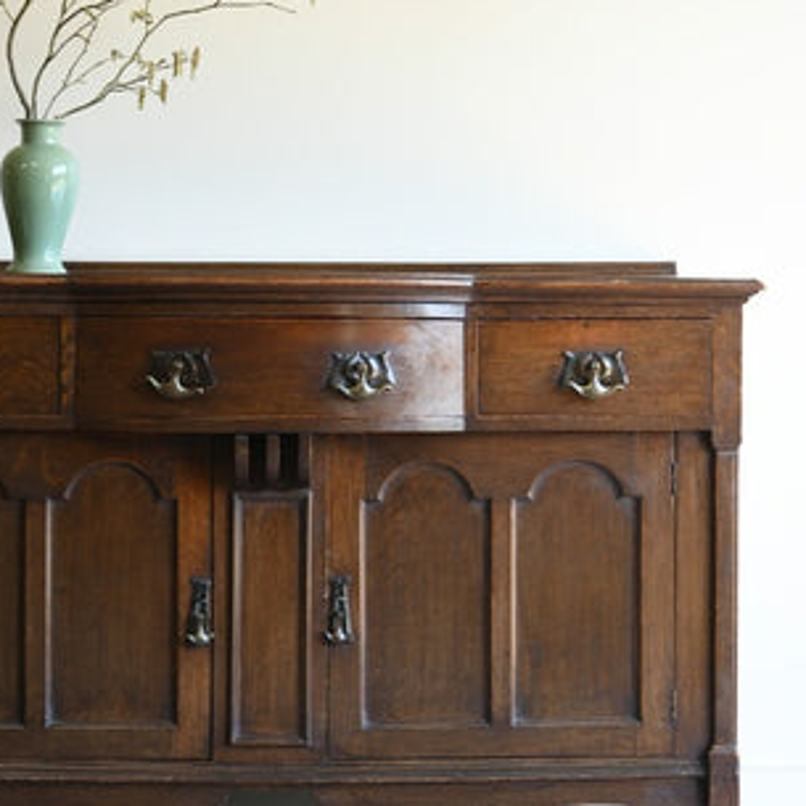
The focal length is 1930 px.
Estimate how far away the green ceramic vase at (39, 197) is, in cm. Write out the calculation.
Edge pixels: (38, 119), (38, 275)
Real span ≈ 25.2 cm
Apparent span = 275 − 119 = 156 px
Depth = focal length × real span ÷ apparent span = 1930 × 25.2 ÷ 156 = 311.8 cm
